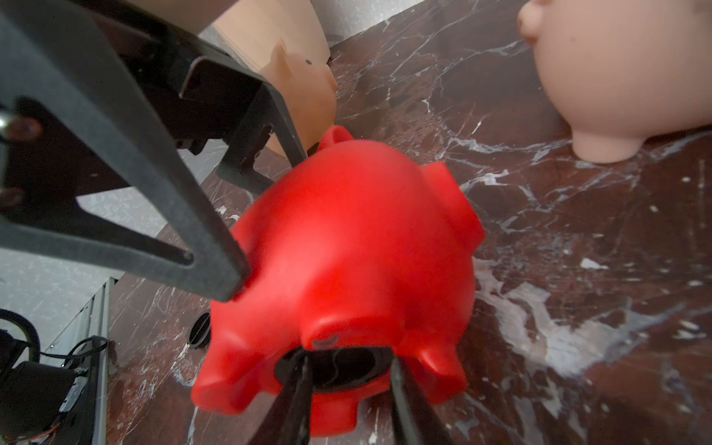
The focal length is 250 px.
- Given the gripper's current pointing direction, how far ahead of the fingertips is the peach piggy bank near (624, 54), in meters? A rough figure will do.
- Approx. 0.05 m.
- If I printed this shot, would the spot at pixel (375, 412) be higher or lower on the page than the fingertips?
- The spot at pixel (375, 412) is lower in the shot.
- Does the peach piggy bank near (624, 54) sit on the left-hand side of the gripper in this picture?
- no
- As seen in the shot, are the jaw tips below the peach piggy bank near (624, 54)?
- Yes.
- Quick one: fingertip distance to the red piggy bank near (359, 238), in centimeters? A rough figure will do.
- The red piggy bank near (359, 238) is 5 cm away.
